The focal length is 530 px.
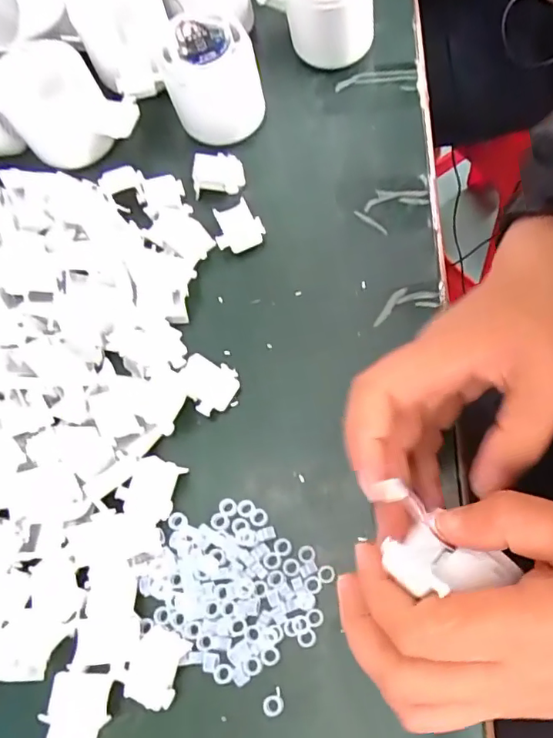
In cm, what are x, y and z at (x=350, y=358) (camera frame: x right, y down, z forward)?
(4.7, -0.3, 31.6)

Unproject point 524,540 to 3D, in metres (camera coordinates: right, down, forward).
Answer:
(0.092, 0.064, 0.175)

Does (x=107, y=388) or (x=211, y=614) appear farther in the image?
(x=107, y=388)

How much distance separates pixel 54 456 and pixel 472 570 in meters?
0.22

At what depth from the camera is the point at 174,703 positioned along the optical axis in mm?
243

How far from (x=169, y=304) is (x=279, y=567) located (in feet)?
0.54

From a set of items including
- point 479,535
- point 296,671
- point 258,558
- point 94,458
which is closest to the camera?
point 479,535

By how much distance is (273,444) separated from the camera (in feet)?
0.98

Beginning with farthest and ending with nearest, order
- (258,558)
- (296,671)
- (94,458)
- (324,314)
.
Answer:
(324,314) > (94,458) > (258,558) > (296,671)

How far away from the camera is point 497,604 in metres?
0.16

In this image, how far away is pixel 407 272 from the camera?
32.8 cm

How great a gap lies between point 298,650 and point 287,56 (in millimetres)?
408

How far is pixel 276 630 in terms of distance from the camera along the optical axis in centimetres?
24.7

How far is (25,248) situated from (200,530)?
0.664 ft

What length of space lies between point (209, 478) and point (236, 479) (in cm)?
1.4

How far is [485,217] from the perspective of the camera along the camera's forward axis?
1.33 m

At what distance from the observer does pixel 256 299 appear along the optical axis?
342mm

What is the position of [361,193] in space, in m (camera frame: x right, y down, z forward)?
(0.060, -0.110, 0.364)

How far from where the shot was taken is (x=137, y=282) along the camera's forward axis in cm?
33.5

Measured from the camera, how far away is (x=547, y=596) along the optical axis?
0.16 meters

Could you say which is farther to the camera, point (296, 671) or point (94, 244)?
point (94, 244)

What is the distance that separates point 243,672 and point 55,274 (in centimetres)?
24.9

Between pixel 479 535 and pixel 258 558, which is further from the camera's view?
pixel 258 558
